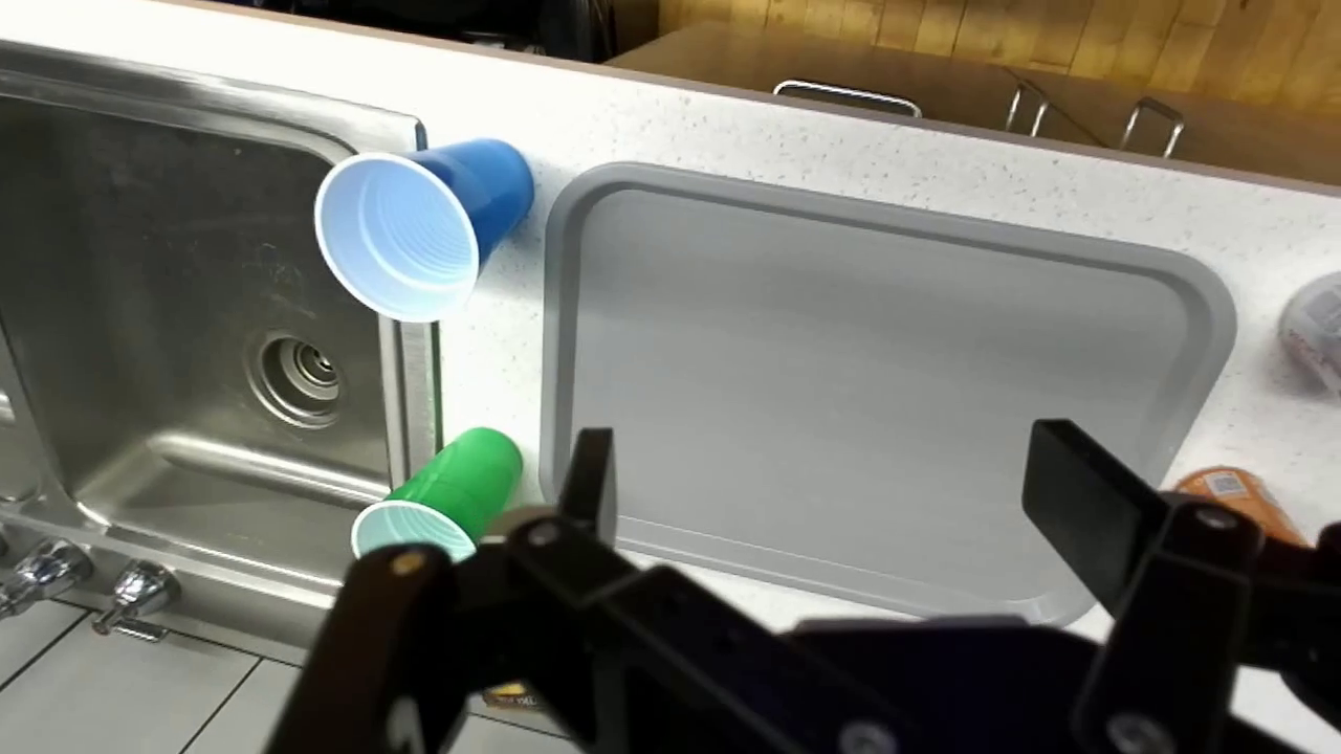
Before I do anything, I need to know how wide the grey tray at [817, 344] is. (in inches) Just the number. 16.3
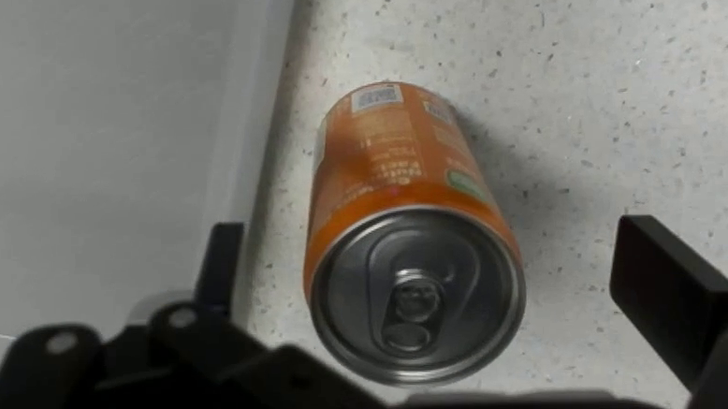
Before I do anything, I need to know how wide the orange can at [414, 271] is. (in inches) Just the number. 2.1
